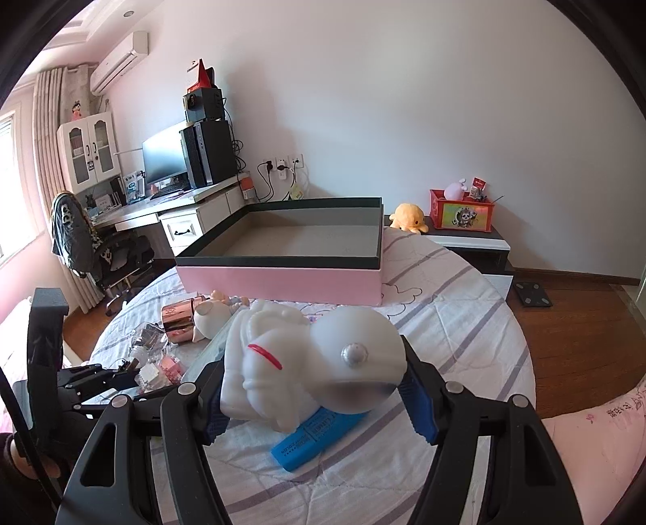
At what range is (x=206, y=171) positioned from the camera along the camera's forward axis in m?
1.170

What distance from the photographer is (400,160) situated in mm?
1214

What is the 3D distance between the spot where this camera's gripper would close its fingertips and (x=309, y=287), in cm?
15.3

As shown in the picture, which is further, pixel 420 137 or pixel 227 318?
pixel 420 137

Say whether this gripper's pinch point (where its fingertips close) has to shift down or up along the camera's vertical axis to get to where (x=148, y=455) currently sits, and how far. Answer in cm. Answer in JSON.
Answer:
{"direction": "down", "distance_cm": 2.5}

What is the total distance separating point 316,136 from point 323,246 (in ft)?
3.713

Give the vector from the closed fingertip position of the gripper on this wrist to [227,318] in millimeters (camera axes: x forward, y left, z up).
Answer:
(92, 87, -2)

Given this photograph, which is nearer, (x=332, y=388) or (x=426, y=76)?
(x=332, y=388)

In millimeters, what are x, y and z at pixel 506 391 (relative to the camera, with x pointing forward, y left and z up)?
(145, -156, -95)

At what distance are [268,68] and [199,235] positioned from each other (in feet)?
3.522

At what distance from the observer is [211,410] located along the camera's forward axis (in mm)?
67

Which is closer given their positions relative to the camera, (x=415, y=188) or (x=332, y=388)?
(x=332, y=388)

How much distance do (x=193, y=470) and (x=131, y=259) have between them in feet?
6.484

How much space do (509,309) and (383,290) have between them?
0.161m

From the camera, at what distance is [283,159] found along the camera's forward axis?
1.371 meters

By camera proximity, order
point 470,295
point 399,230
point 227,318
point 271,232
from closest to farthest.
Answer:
point 227,318
point 470,295
point 399,230
point 271,232

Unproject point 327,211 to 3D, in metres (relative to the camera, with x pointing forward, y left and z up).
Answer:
(0.467, -0.017, 0.125)

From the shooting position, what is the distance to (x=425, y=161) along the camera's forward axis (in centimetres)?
117.7

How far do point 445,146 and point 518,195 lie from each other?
0.562 metres

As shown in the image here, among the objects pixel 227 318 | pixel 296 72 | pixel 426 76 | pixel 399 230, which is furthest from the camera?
pixel 296 72

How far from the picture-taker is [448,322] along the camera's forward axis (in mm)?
227

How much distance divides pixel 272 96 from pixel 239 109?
0.774 feet

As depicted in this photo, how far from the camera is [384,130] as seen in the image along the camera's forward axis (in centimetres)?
114.9

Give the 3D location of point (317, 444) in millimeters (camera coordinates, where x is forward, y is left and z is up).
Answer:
(139, 0, -112)

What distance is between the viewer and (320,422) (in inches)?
6.02

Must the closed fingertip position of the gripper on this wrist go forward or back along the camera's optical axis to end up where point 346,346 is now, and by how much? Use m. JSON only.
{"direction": "back", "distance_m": 0.046}

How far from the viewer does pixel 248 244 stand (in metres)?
0.448
